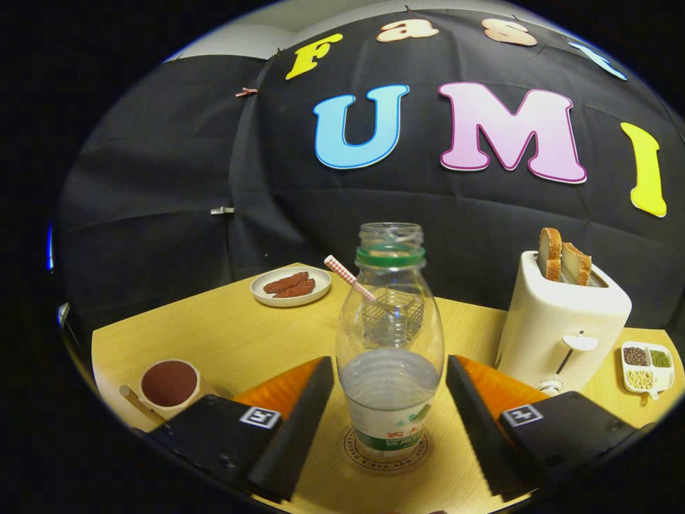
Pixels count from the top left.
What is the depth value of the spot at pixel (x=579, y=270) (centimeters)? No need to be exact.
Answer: 14 cm.
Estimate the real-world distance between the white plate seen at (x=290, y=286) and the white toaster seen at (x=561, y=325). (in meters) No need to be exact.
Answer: About 0.54 m, straight-line.
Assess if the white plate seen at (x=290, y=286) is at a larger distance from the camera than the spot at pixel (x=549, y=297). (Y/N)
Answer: Y
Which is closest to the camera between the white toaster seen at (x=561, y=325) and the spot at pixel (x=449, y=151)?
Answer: The white toaster seen at (x=561, y=325) is nearer.
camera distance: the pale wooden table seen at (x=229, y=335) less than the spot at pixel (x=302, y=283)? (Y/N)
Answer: Y
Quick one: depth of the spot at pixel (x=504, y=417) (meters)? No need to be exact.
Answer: It's about 0.05 m away.
